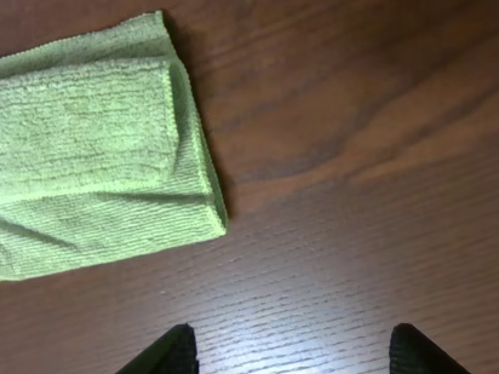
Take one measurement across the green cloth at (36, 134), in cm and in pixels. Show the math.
Physical span ≈ 12.6 cm
Opposite edges: (18, 53), (68, 269)
Span in the image = √((68 − 18)² + (269 − 53)²) = 222 px
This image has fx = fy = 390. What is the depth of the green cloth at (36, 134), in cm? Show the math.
Distance = focal length × physical span ÷ span in the image = 390 × 12.6 ÷ 222 = 22.1 cm
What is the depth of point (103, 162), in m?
0.217
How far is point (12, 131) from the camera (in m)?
0.216
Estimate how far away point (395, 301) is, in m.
0.211
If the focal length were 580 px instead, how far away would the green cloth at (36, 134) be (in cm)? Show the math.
Distance = focal length × physical span ÷ span in the image = 580 × 12.6 ÷ 222 = 32.9 cm
